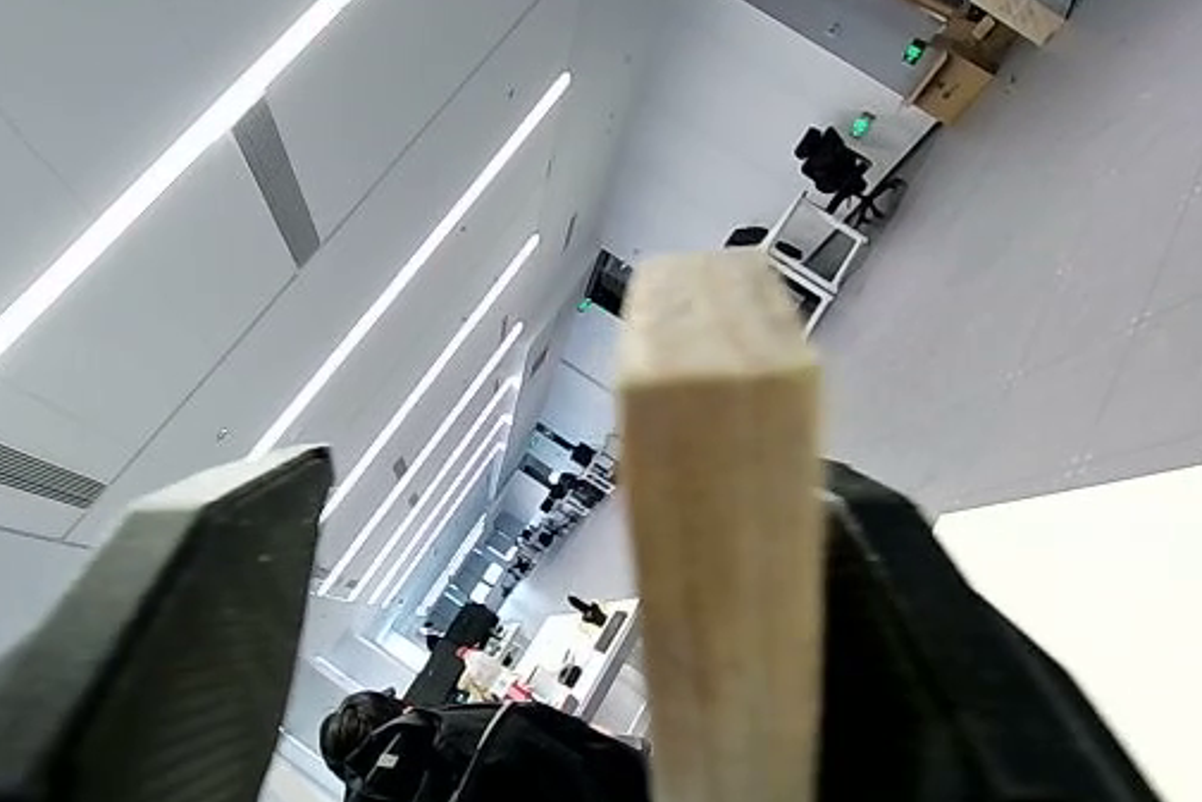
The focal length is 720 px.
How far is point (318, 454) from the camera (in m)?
0.097
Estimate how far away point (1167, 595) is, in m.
0.453
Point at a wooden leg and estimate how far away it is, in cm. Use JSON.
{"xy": [721, 605], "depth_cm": 6.3}
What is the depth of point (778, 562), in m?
0.061
